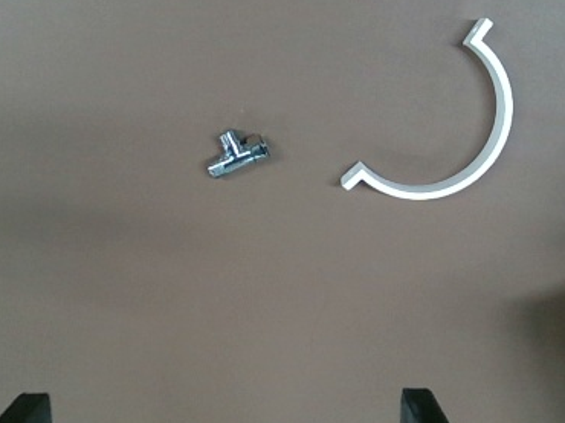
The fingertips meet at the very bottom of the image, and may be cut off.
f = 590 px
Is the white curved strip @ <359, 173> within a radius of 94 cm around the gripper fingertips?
Yes.

